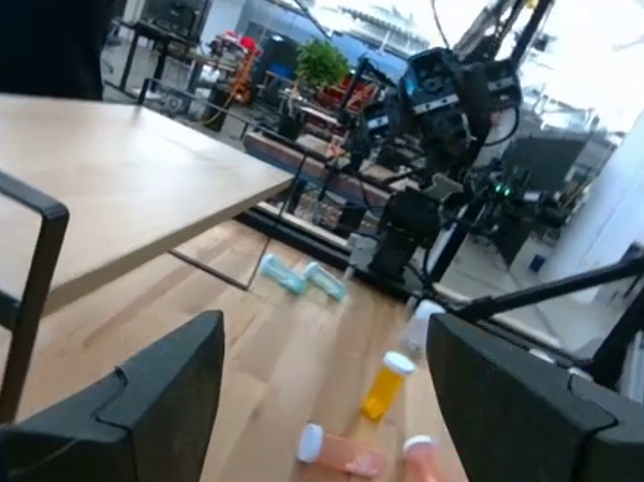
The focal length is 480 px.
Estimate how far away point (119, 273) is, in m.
0.199
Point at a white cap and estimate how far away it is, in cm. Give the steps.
Location: (313, 432)
Edges: (306, 461), (315, 426)
Apparent size = √((315 - 306)² + (461 - 426)²) = 36 px
True size ≈ 2.5 cm
Distance from the camera = focal length · true size / apparent size = 480 · 2.5 / 36 = 33.3 cm
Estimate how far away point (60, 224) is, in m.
0.139
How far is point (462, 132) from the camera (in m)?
0.593
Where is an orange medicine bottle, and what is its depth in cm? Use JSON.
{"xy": [398, 368], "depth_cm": 40.5}
